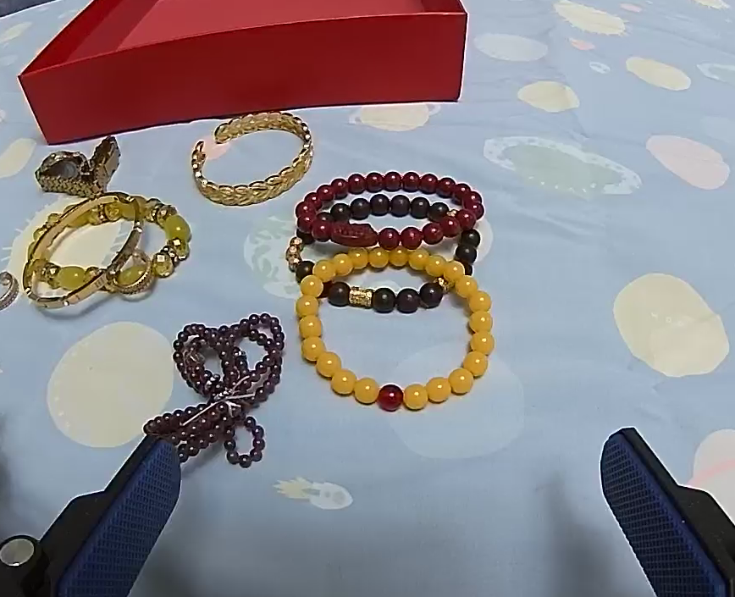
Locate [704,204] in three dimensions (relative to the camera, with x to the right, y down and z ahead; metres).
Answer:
(0.157, -0.044, 0.206)

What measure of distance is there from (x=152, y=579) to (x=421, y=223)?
159 mm

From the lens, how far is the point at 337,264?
7.13 inches

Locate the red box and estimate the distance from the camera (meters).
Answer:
[254,64], 0.236 meters

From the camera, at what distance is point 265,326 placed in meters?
0.17

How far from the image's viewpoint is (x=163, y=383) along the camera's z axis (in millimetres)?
163

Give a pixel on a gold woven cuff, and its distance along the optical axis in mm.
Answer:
(254, 157), 235 mm

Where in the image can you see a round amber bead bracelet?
(398, 327)

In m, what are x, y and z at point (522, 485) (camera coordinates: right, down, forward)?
(0.043, 0.053, 0.137)

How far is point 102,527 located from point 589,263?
0.18m

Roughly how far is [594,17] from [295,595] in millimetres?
430

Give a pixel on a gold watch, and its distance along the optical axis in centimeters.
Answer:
(76, 170), 23.1 centimeters

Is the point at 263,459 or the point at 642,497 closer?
the point at 642,497

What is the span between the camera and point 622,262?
187 mm

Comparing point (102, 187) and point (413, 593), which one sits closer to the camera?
point (413, 593)

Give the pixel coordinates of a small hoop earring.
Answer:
(8,288)

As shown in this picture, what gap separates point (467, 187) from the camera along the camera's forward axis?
0.21 m

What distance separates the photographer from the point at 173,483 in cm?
11.0

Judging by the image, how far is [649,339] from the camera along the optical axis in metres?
0.16

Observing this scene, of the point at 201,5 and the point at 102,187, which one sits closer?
the point at 102,187

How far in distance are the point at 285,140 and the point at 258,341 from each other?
0.12m

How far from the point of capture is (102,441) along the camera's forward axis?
0.491ft
